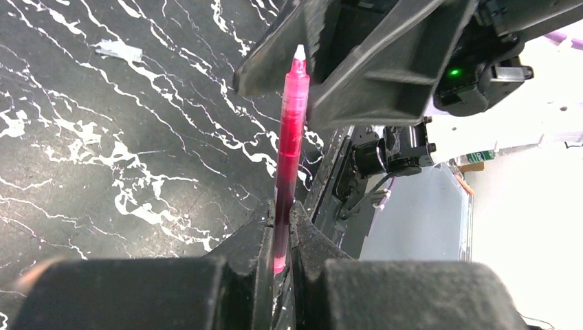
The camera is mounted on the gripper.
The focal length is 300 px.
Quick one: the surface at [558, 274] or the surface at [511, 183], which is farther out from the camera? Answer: the surface at [511, 183]
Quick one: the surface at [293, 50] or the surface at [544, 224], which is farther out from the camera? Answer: the surface at [544, 224]
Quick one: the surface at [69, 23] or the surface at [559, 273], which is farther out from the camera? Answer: the surface at [559, 273]
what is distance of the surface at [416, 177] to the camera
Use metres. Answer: ~0.73 metres
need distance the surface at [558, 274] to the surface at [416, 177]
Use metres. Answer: ~1.93 metres
